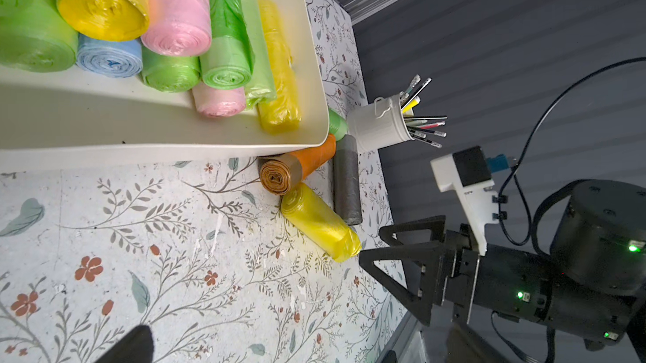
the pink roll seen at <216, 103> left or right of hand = left
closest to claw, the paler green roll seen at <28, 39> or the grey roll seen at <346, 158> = paler green roll
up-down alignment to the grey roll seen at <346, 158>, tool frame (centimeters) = 13 down
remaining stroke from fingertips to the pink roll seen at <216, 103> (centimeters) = 22
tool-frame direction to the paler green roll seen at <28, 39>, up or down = up
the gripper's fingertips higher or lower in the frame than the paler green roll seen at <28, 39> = lower
